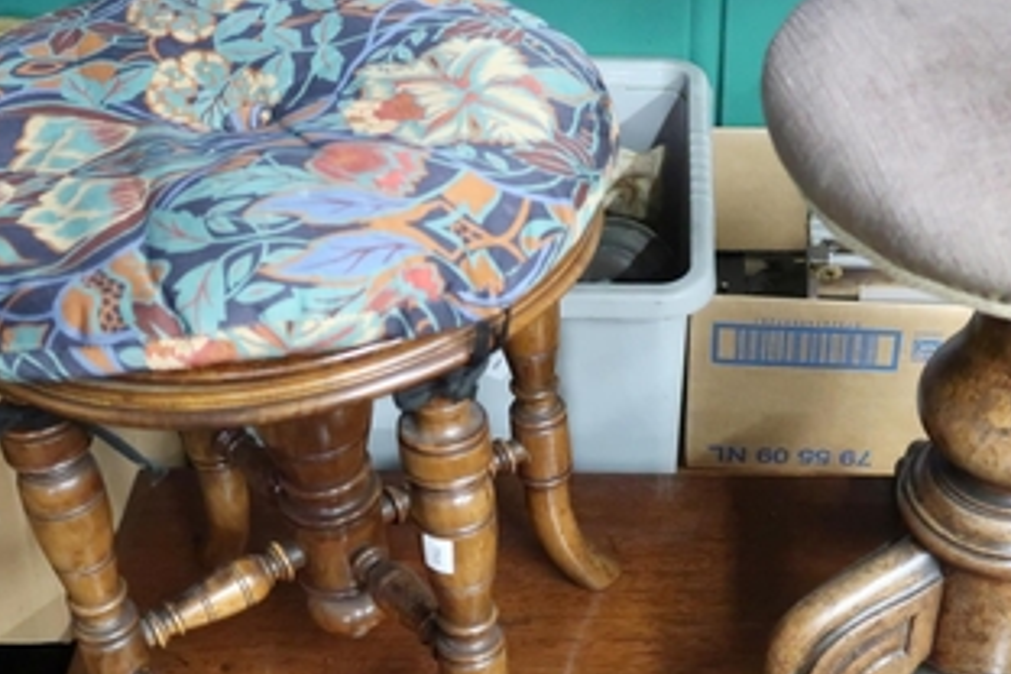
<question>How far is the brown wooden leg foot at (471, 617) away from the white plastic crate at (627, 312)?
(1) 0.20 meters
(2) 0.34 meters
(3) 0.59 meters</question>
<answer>2</answer>
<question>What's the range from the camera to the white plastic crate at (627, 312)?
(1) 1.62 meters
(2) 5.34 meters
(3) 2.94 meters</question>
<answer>1</answer>
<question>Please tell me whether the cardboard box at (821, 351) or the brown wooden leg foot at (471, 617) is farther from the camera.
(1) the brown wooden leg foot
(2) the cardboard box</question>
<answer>2</answer>
